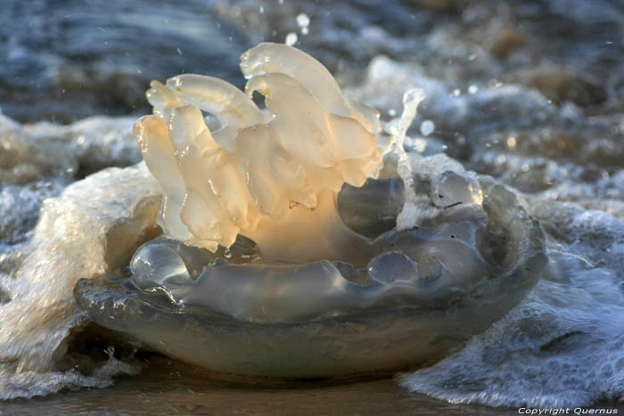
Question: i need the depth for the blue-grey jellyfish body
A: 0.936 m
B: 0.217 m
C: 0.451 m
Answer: A

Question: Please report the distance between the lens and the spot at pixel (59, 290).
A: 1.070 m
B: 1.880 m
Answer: A

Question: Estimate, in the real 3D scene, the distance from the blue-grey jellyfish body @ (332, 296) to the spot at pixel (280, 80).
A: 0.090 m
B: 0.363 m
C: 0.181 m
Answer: C

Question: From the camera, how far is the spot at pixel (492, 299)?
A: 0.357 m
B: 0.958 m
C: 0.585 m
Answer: B

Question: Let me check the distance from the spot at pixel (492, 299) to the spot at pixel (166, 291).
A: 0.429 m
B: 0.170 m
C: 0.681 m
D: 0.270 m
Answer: D

